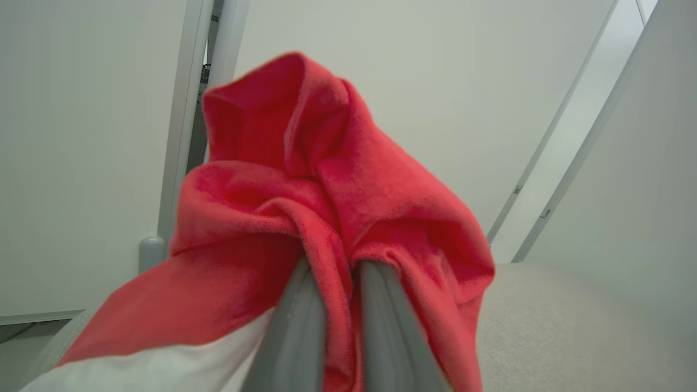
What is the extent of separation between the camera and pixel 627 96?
72.6 centimetres

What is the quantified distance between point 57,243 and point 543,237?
4.043 feet

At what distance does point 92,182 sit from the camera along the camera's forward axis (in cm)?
39.1

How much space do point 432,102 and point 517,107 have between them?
14.76 inches

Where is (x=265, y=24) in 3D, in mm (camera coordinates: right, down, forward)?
(-126, -267, 414)

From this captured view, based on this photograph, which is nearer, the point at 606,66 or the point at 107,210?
the point at 107,210

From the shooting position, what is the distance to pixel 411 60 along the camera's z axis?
0.567 metres

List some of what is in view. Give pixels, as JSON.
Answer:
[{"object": "seat", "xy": [572, 326]}, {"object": "clothing", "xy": [326, 190]}]

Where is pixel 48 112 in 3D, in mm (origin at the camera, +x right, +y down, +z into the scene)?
(-394, -108, 332)

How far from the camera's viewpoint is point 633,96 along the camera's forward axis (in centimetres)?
71.7

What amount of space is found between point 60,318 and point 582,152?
134.1 cm

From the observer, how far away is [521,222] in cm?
93.6

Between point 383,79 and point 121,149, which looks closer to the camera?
point 121,149

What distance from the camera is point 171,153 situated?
0.431 metres

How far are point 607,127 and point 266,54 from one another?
3.155ft

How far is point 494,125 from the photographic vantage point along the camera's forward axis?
804mm

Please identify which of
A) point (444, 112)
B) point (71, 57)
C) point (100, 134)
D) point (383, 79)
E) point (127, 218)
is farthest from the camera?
point (444, 112)

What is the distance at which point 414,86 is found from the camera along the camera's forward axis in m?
0.603
